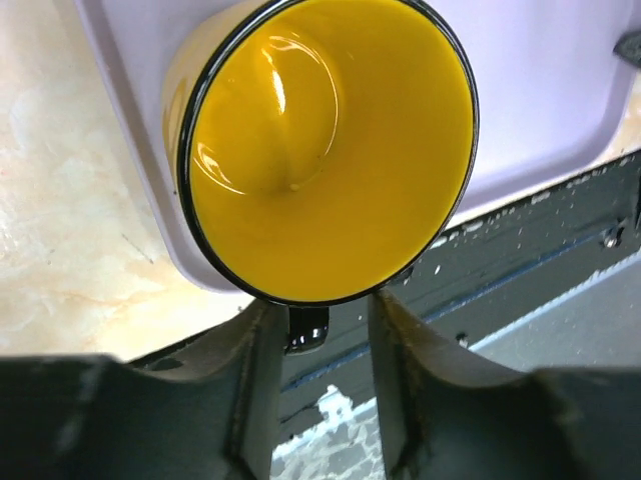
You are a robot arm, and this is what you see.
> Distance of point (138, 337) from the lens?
Approx. 19.6cm.
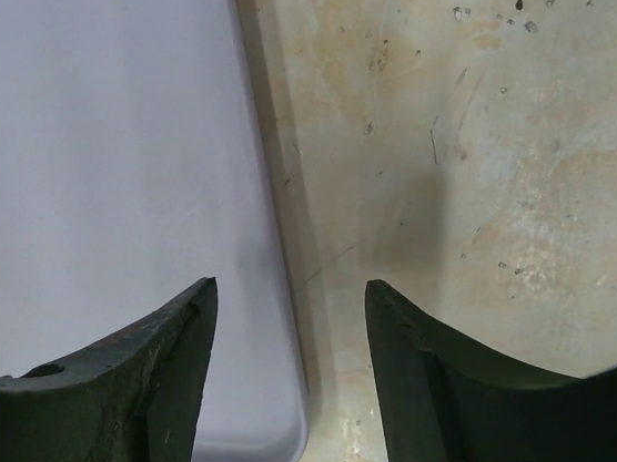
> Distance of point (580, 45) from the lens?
Approx. 12.4cm.
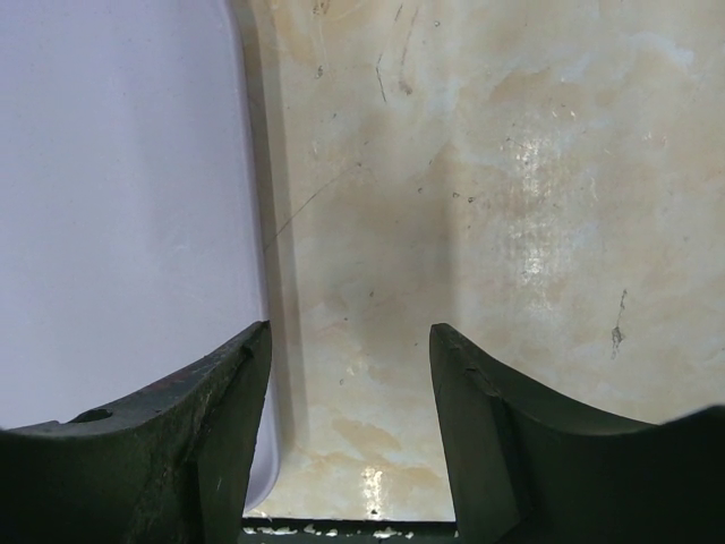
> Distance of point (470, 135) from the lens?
Approx. 15.2cm.
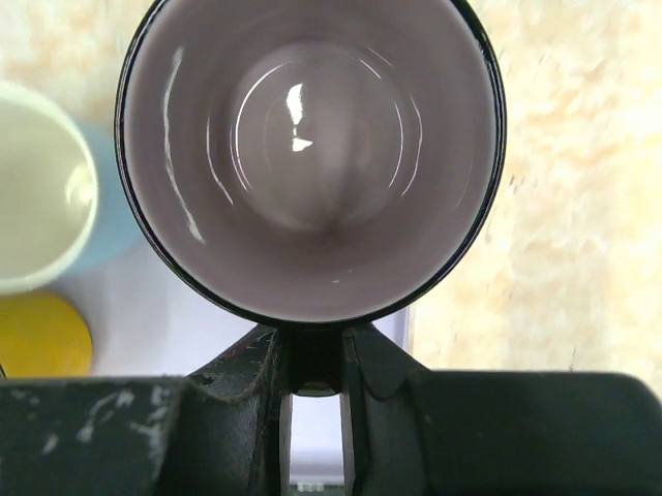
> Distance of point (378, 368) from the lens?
Approx. 8.2cm.
